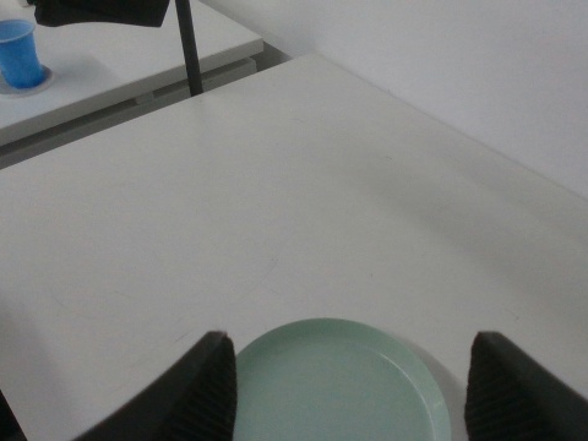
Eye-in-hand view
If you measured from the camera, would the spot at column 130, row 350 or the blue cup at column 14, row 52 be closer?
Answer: the spot at column 130, row 350
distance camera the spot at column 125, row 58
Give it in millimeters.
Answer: 891 mm
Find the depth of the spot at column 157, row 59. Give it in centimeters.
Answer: 88.7 cm
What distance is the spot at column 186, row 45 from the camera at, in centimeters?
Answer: 77.4 cm
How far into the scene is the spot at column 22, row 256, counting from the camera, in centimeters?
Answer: 60.2 cm
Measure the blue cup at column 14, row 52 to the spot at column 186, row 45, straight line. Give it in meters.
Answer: 0.241 m
